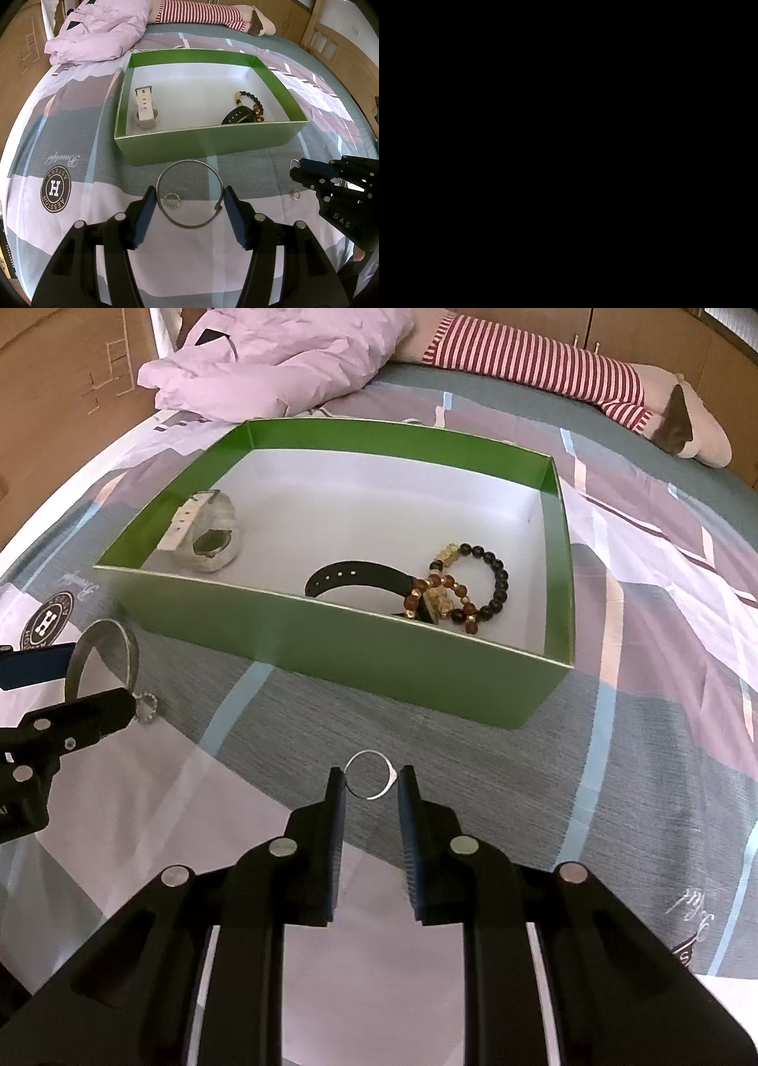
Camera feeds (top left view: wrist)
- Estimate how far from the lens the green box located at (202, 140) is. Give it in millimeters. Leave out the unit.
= 165
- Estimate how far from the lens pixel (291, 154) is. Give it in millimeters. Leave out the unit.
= 228
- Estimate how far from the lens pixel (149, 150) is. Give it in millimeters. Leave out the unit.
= 163
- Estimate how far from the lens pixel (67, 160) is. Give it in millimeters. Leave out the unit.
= 185
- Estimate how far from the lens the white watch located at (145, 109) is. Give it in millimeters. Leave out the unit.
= 176
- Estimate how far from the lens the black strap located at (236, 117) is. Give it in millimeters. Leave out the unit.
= 192
